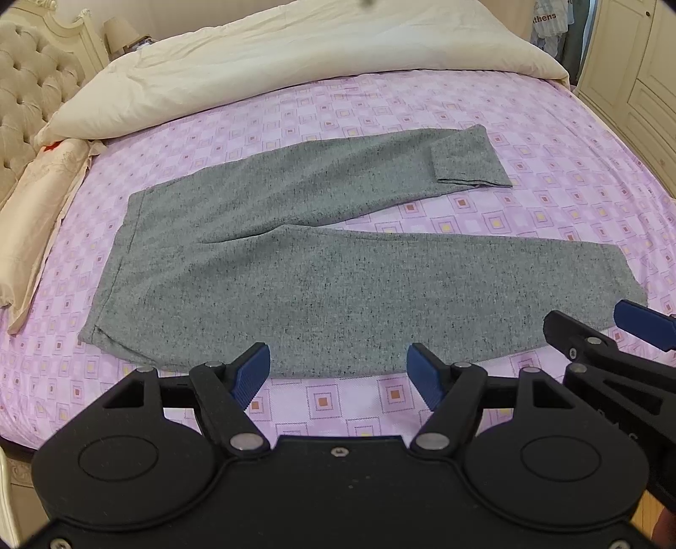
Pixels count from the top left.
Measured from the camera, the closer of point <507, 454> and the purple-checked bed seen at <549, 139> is point <507, 454>.
